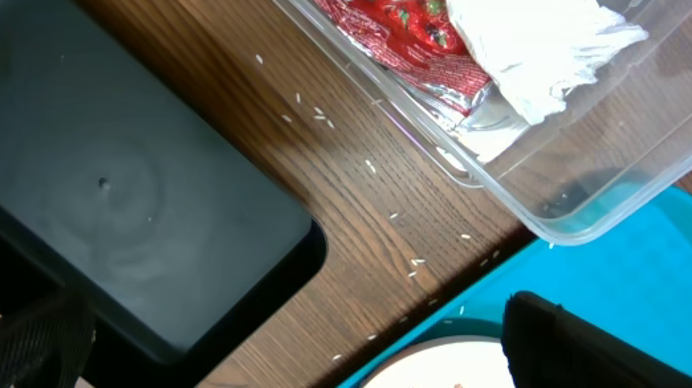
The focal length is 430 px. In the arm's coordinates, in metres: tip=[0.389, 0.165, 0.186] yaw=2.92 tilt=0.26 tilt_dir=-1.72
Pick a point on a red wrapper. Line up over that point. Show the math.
Red wrapper: at (391, 20)
Spot straight below the gripper: (303, 151)
Error right in the picture ≈ 0.048 m
Error up in the picture ≈ 0.078 m
Picture right, in the arm's axes = (cos(yaw), sin(yaw)) = (cos(2.92), sin(2.92)) = (-0.976, 0.220)
Picture up, in the arm's axes = (-sin(yaw), cos(yaw)) = (-0.220, -0.976)
Move = error right × picture right + error up × picture up = 0.048 × (-0.976, 0.220) + 0.078 × (-0.220, -0.976) = (-0.064, -0.066) m
Goal = tip + move = (0.389, 0.165) + (-0.064, -0.066) = (0.325, 0.099) m
Distance to move = √((-0.064)² + (-0.066)²) = 0.092 m
Lined up already (within 0.02 m)? 0.092 ≥ 0.02, so no
